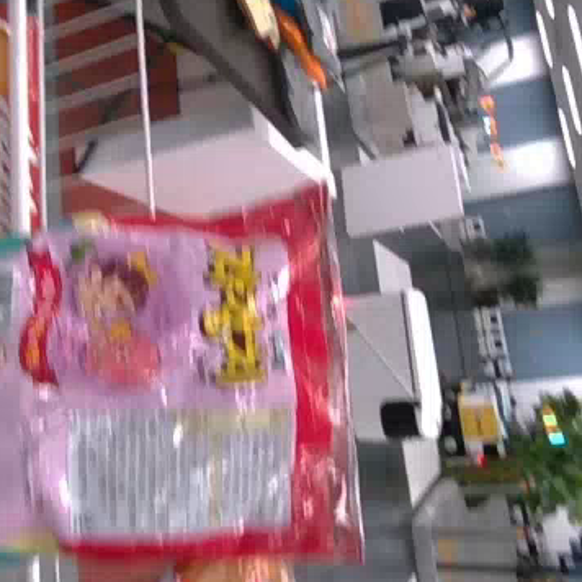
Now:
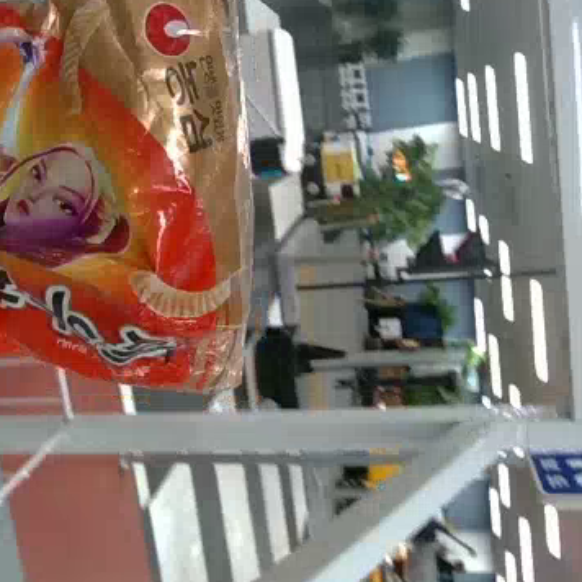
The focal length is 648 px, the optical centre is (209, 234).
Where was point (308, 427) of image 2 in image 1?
out of view
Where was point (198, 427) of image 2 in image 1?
out of view
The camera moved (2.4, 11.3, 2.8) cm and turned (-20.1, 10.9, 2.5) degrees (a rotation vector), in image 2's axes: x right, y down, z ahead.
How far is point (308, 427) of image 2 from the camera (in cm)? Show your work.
Match in image 1: out of view, so can't triangulate
Depth ≈ 31.1 cm
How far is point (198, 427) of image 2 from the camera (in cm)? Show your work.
Match in image 1: out of view, so can't triangulate
Depth ≈ 31.8 cm
